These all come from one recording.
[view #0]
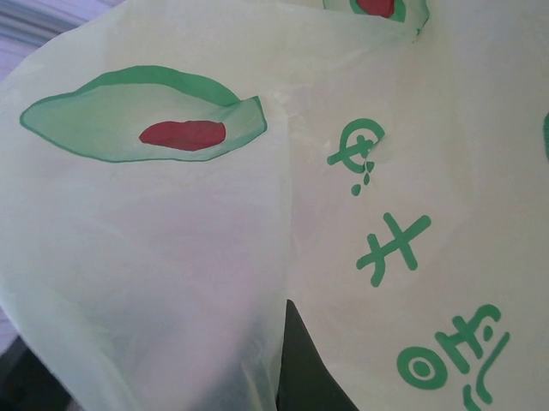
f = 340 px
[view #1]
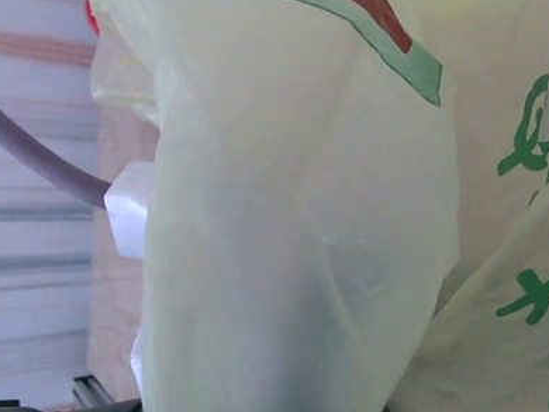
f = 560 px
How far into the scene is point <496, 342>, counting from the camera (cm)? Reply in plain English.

22.3 cm or so.

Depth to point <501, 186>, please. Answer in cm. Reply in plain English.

Around 22.7 cm.

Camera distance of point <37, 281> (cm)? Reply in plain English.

Around 80.4 cm.

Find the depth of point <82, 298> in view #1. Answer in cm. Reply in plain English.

It's roughly 83.9 cm from the lens.

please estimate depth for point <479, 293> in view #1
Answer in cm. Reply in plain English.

Maybe 22.4 cm.

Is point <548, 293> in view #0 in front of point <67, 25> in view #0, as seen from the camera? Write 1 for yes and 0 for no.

1

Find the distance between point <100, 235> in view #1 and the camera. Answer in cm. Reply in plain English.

Point <100, 235> in view #1 sits about 75.5 cm away.

